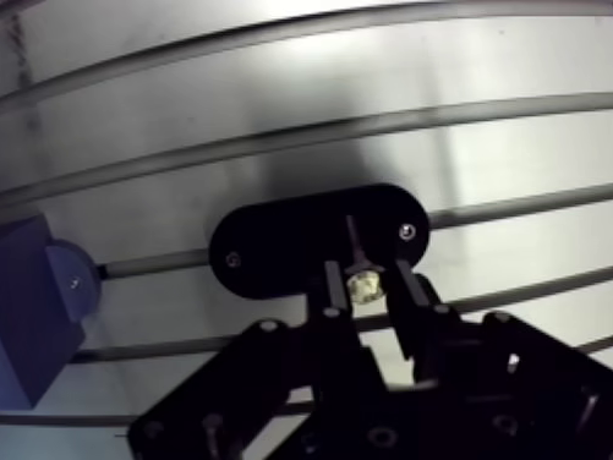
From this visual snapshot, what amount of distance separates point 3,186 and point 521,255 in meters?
0.280

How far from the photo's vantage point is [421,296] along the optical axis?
150 millimetres

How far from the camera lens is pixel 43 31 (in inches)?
7.50

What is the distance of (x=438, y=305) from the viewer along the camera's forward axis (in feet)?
0.473

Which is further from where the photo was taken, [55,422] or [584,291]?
[55,422]

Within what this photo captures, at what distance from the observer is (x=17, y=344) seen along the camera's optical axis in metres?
0.177

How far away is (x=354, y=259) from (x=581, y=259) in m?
0.144

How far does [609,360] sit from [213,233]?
0.262m

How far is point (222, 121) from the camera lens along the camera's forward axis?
208 mm

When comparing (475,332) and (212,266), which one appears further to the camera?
(212,266)

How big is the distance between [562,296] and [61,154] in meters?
0.281

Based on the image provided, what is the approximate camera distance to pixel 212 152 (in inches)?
8.61

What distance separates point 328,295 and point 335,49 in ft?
0.367

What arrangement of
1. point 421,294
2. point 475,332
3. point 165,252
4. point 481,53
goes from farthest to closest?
1. point 165,252
2. point 481,53
3. point 421,294
4. point 475,332

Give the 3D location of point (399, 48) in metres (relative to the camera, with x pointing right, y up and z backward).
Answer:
(0.043, 0.082, -0.199)

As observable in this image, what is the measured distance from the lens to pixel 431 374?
0.409 feet

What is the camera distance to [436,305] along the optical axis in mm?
145

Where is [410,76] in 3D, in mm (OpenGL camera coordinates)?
(48, 70, -203)

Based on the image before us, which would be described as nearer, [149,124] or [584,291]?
[149,124]

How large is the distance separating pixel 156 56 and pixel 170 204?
7.2 centimetres

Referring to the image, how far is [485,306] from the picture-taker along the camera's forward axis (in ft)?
0.796

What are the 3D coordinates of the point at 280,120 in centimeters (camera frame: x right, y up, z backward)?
(-1.1, 4.9, -20.8)

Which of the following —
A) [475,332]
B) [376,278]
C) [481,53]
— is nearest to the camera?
[475,332]
